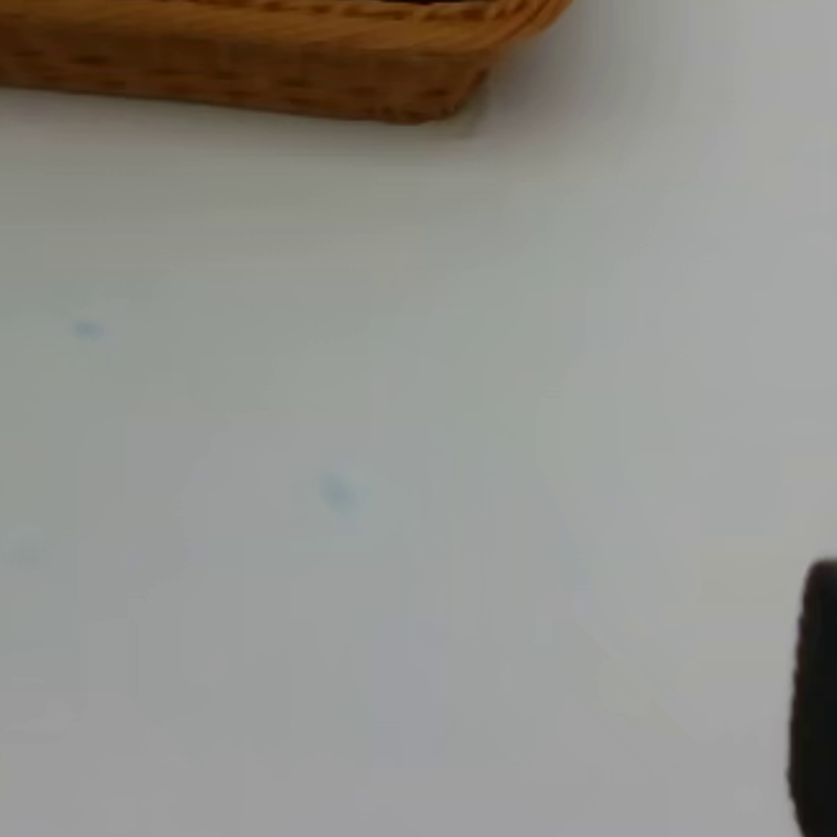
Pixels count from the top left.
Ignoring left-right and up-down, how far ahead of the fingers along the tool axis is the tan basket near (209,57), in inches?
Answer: 16.8in
